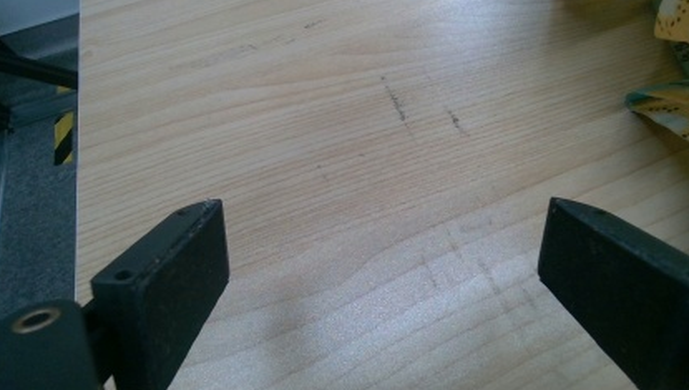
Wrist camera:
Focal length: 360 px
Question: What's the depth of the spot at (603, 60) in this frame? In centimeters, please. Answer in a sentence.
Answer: The distance from the camera to the spot at (603, 60) is 16.9cm.

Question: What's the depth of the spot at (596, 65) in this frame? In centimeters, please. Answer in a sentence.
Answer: The distance from the camera to the spot at (596, 65) is 16.8cm.

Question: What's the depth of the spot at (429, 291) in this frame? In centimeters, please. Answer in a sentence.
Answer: The distance from the camera to the spot at (429, 291) is 12.7cm.

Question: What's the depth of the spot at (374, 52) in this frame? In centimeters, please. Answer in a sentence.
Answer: The distance from the camera to the spot at (374, 52) is 18.6cm.

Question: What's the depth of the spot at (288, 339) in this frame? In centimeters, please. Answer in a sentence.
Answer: The distance from the camera to the spot at (288, 339) is 12.4cm.

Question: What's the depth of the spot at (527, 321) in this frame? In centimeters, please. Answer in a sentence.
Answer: The distance from the camera to the spot at (527, 321) is 11.9cm.

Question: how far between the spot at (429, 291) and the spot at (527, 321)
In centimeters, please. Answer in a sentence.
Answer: A string stretched from the spot at (429, 291) to the spot at (527, 321) would measure 3.3cm.

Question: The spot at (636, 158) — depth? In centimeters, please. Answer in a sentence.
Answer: The spot at (636, 158) appears at a camera distance of 14.3cm.

